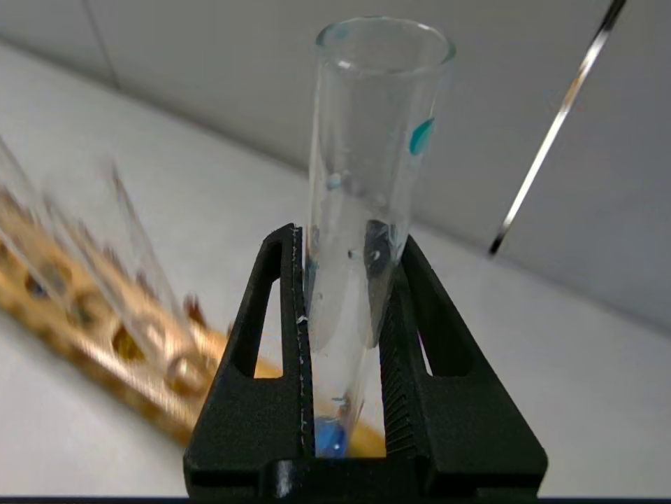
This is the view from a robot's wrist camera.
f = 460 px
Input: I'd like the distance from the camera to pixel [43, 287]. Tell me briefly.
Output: Approximately 0.208 m.
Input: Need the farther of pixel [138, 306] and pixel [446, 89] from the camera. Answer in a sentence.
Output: That would be pixel [446, 89].
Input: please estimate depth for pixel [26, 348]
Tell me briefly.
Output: 0.278 m, roughly.
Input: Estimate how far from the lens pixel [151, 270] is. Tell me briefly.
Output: 0.318 m or so.
